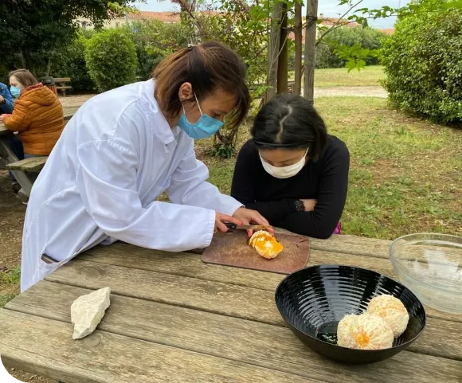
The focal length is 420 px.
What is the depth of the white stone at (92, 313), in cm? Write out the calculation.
Opposite edges: (109, 287), (73, 339)
Real size: about 17.8 cm
Apparent size = sqrt((109 - 73)^2 + (339 - 287)^2) = 63 px
Distance = focal length * real size / apparent size = 420 * 17.8 / 63 = 118.7 cm
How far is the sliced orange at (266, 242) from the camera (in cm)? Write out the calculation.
Opposite edges: (253, 232), (277, 256)
Real size: about 12.5 cm
Apparent size = sqrt((277 - 253)^2 + (256 - 232)^2) = 34 px
Distance = focal length * real size / apparent size = 420 * 12.5 / 34 = 154.4 cm
